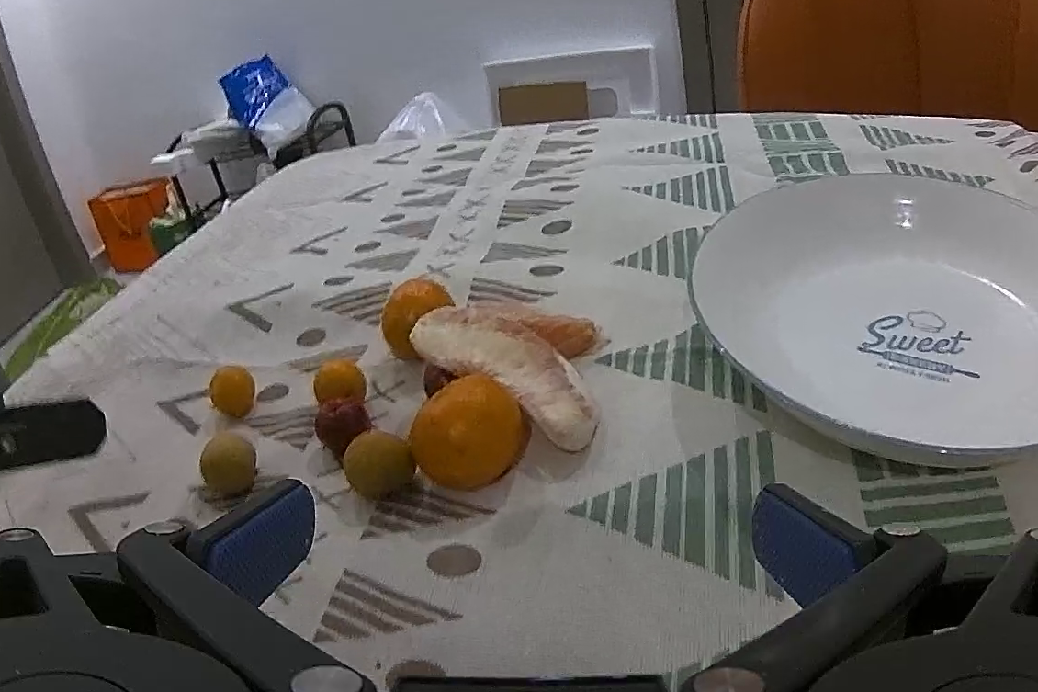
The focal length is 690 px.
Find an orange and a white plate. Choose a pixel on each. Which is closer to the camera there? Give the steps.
Orange: pixel (466, 436), depth: about 24.3 cm
White plate: pixel (941, 323), depth: about 27.6 cm
Comparison: 24.3 < 27.6
Closer to the camera: orange
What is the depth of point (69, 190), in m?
2.362
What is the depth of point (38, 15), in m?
2.029
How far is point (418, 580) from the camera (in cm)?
22.2
